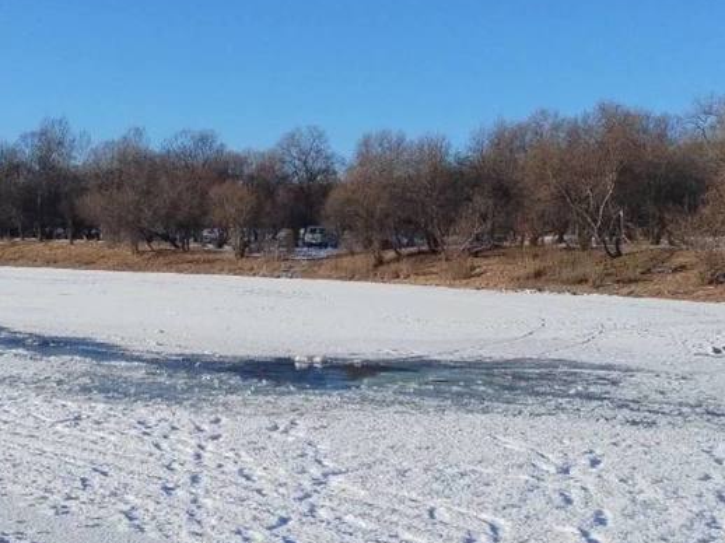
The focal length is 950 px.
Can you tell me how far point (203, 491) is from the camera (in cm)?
802

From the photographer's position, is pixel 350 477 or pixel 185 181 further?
pixel 185 181

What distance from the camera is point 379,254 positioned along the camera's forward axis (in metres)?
53.6

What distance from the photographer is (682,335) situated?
2086 centimetres

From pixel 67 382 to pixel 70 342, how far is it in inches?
265

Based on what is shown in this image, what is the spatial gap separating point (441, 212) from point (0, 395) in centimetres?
4424

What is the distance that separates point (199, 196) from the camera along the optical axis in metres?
68.9

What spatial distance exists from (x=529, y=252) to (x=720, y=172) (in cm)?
1034

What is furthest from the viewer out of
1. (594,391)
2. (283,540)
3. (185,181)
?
(185,181)

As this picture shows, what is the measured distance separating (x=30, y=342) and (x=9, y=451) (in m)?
11.7

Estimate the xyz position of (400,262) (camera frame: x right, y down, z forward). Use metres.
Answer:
(2.09, -0.50, 51.36)

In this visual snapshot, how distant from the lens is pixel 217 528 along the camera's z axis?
7.02m

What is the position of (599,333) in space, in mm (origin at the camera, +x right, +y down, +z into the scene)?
(5416, 1425, 21455)

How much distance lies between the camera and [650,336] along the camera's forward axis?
20.7 meters

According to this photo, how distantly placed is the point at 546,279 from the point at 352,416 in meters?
30.4

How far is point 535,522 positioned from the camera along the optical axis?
7108 mm

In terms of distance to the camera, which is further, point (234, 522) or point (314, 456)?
point (314, 456)

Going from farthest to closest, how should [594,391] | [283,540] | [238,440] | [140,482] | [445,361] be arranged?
[445,361], [594,391], [238,440], [140,482], [283,540]

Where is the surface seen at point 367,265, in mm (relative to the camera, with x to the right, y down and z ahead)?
(271, -338, 50286)

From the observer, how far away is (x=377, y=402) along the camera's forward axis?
12.8 m

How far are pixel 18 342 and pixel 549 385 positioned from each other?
11.9 metres

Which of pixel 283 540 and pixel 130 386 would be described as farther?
pixel 130 386

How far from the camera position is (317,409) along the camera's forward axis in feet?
40.0
